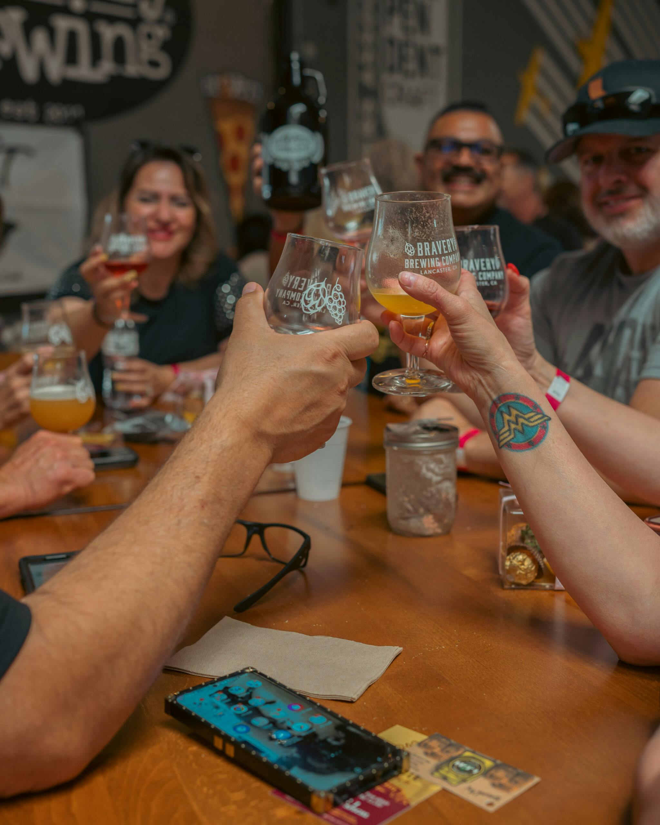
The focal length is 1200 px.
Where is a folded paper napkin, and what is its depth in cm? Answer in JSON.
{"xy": [287, 659], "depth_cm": 92.0}
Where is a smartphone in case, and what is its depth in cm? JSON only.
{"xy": [287, 738], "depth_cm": 80.1}
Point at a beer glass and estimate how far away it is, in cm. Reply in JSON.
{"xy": [419, 253], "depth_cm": 98.3}
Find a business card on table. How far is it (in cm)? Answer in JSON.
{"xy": [468, 773], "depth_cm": 79.2}
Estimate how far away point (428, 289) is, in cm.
95.9
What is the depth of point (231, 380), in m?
0.922
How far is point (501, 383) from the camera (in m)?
0.984
